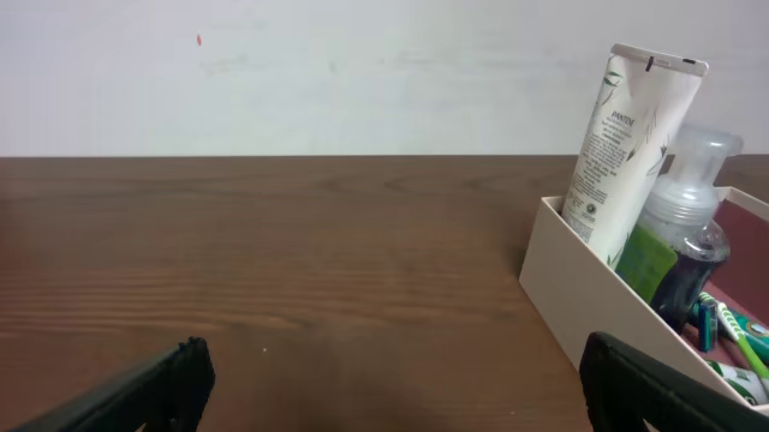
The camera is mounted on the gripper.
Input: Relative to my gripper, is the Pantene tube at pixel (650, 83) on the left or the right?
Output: right
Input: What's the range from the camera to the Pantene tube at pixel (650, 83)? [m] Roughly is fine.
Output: 0.24
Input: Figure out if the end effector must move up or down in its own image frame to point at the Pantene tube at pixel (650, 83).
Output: up
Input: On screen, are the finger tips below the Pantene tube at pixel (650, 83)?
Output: yes
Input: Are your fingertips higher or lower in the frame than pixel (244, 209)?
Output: lower
